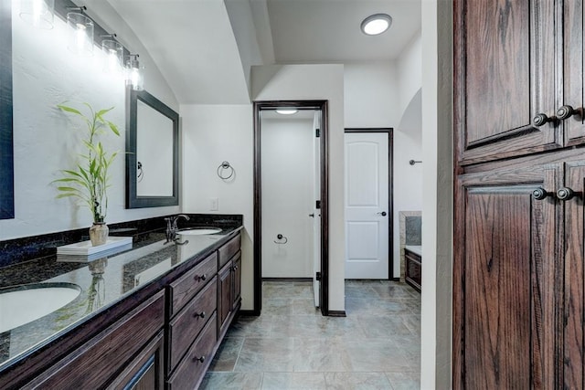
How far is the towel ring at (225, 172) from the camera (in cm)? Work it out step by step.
Edge pixels: (225, 160), (225, 181)
Actual size ~ 19.7 cm
Apparent size = 181 - 160 = 21 px
Focal length ~ 270 px
Distance from the camera = focal length * actual size / apparent size = 270 * 19.7 / 21 = 253.3 cm
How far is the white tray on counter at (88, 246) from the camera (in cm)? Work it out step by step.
Edge pixels: (56, 253), (132, 240)
Actual size ~ 35.4 cm
Apparent size = sqrt((132 - 56)**2 + (253 - 240)**2) = 77 px
Distance from the camera = focal length * actual size / apparent size = 270 * 35.4 / 77 = 124.1 cm
